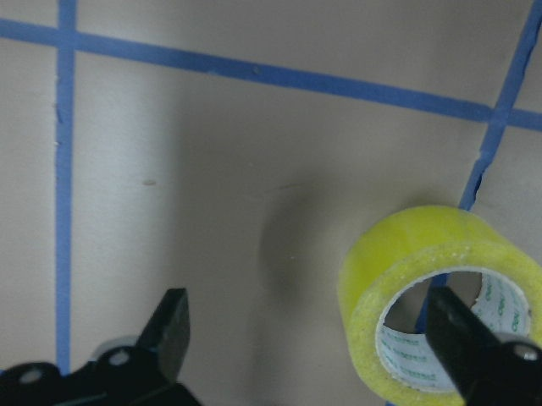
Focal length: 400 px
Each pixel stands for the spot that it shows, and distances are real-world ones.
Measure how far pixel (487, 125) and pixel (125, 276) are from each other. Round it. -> 24 cm
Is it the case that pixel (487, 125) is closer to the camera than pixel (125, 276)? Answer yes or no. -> Yes
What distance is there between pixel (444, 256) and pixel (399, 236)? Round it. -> 3 cm
